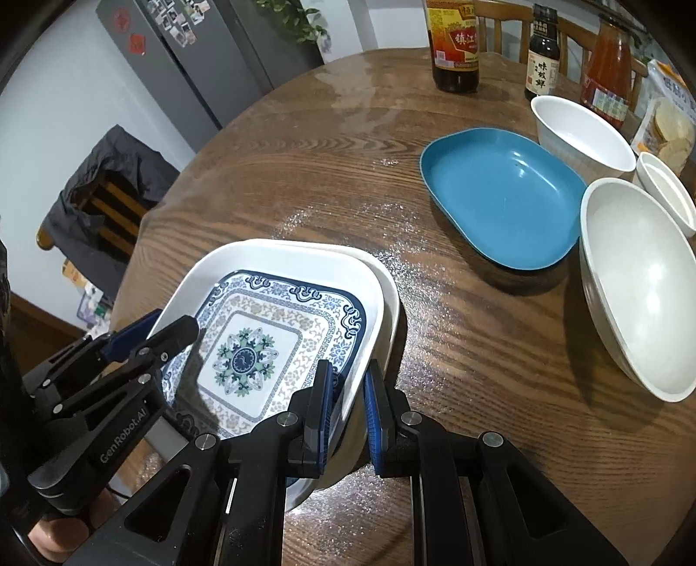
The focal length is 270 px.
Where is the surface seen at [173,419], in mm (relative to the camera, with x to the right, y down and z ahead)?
(-113, 80, 137)

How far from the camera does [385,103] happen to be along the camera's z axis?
268 mm

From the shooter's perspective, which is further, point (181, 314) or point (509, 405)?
point (181, 314)

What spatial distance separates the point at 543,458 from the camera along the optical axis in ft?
0.333

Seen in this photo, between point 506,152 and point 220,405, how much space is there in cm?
29.2

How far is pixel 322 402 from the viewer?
0.087 meters

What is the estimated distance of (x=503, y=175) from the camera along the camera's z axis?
17.7 centimetres

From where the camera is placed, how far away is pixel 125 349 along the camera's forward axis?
13.0 cm

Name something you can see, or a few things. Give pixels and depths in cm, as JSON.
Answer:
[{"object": "white dish", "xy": [387, 296], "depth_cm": 14.1}, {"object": "patterned plate", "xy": [261, 348], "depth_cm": 15.1}]

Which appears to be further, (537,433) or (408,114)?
(408,114)

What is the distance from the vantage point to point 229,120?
1.057 metres

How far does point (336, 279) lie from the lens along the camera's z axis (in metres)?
0.155

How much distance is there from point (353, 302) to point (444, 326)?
56 millimetres

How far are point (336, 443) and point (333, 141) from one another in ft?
0.896

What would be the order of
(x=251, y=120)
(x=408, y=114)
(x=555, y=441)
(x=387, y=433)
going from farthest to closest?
(x=251, y=120), (x=408, y=114), (x=555, y=441), (x=387, y=433)

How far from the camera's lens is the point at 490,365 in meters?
0.134

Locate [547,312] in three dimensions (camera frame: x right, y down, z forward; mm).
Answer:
(128, 9, 135)

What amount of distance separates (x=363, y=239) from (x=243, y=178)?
17.4 cm
